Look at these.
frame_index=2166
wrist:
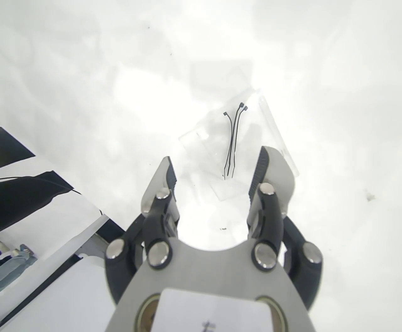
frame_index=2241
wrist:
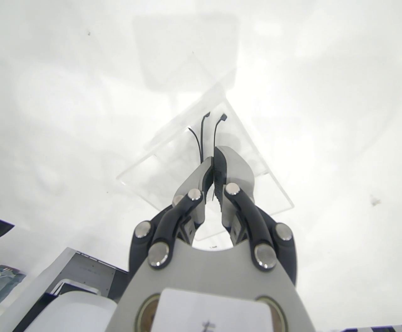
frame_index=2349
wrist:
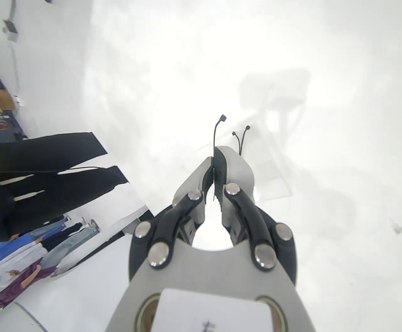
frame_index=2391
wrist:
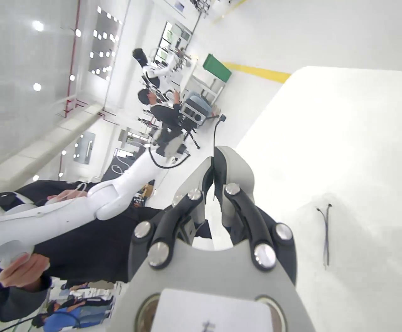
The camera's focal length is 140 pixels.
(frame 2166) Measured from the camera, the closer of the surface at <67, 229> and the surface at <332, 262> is the surface at <332, 262>.
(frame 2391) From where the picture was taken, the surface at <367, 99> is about 260 millimeters away.
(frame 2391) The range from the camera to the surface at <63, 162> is 4875 millimeters.
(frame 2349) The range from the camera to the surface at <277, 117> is 163 millimeters.
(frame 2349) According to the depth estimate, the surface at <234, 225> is 84 millimeters from the camera.
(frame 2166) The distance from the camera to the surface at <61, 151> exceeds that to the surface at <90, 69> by 68 millimeters.
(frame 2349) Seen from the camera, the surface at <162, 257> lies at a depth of 56 millimeters.
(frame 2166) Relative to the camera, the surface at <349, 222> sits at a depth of 192 millimeters.
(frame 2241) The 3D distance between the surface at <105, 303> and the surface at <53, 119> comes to 422 millimeters.
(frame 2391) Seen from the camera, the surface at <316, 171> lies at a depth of 288 millimeters.
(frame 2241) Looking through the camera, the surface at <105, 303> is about 312 millimeters away.
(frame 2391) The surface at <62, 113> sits 4782 millimeters from the camera.
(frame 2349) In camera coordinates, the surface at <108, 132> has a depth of 339 millimeters.
